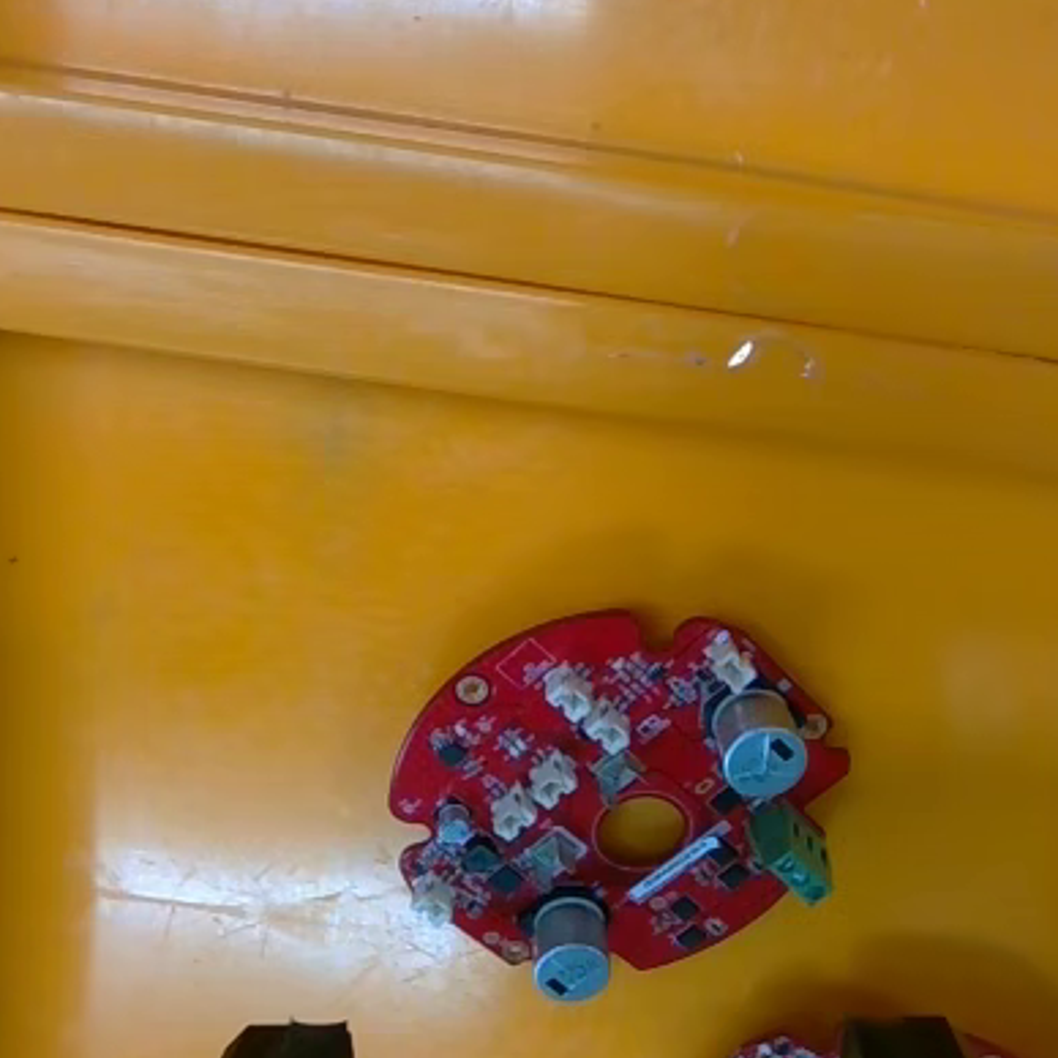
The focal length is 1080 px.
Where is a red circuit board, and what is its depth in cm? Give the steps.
Position in the image: (492, 729)
Edge pixels: (394, 779), (816, 797)
Apparent size = √((816 − 394)² + (797 − 779)²) = 422 px
True size ≈ 8.8 cm
Distance from the camera = focal length × true size / apparent size = 1080 × 8.8 / 422 = 22.5 cm
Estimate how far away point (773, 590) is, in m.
0.216
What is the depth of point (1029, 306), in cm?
18.5
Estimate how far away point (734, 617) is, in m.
0.218
